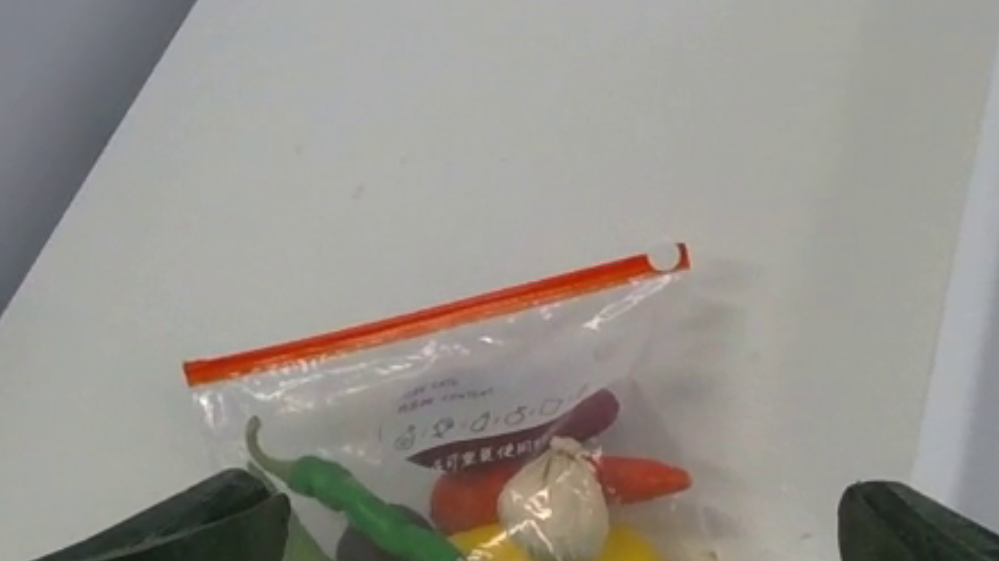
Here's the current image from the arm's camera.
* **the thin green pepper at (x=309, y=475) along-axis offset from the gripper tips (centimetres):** 20.8
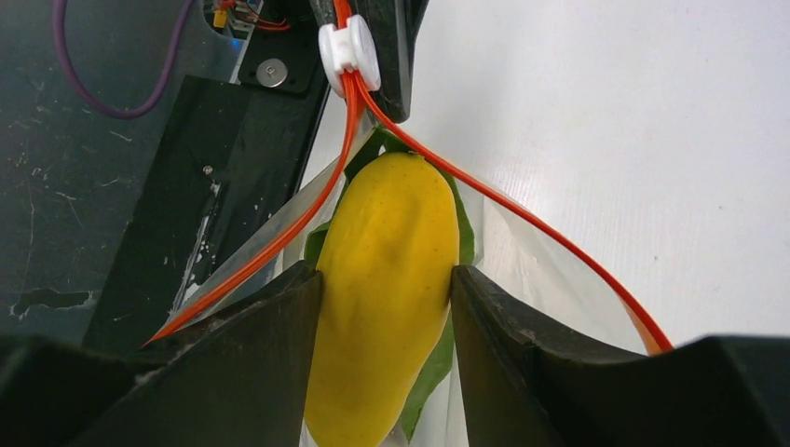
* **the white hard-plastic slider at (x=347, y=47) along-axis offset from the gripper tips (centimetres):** 1.3
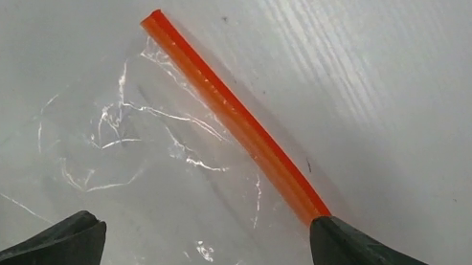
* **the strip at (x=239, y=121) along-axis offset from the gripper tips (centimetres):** 8.1
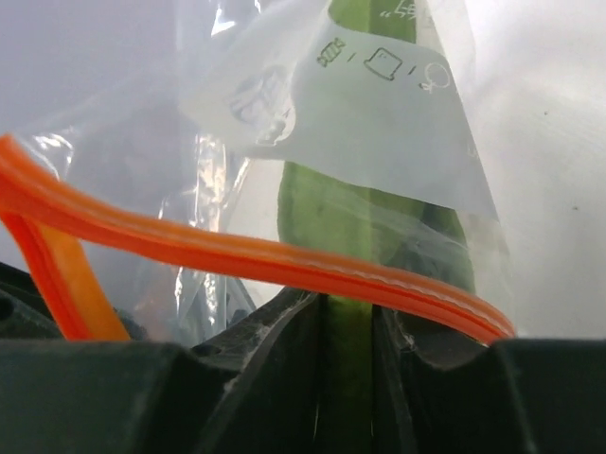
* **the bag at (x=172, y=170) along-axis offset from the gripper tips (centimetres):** 25.0
